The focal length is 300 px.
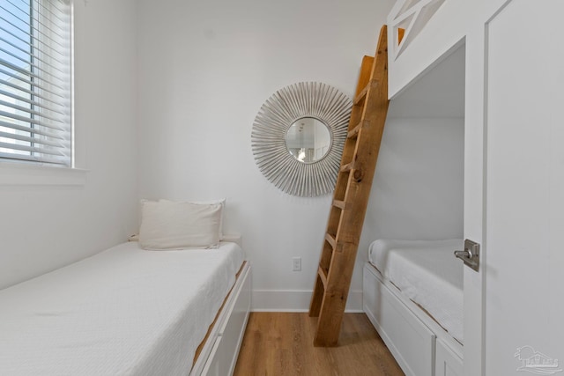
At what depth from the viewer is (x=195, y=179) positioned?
2.52m

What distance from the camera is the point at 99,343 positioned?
822 millimetres

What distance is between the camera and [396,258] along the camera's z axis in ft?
6.26

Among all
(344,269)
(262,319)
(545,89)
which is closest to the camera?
(545,89)

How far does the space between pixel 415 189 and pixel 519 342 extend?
1.87 meters

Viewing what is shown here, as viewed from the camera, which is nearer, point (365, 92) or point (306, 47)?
point (365, 92)

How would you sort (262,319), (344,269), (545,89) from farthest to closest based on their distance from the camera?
(262,319) > (344,269) > (545,89)

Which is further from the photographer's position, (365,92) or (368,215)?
(368,215)

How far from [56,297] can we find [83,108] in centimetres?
119

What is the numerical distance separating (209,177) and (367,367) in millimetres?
1760

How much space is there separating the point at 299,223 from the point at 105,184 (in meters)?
1.47

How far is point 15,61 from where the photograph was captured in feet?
4.78

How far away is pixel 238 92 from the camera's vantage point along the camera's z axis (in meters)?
2.49

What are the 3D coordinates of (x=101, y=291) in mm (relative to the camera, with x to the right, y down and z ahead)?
(-737, 425, 1226)

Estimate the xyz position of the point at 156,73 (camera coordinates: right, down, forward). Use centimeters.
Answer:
(-106, -96, 252)

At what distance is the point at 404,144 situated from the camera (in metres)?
2.47

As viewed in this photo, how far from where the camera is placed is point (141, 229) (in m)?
2.09

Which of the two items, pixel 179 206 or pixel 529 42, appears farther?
pixel 179 206

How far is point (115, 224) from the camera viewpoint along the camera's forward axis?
7.24 feet

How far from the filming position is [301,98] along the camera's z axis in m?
2.44

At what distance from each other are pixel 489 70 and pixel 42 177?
76.3 inches

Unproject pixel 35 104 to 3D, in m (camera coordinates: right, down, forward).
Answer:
(-1.24, -0.42, 1.51)

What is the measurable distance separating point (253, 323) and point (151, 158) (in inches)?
62.0
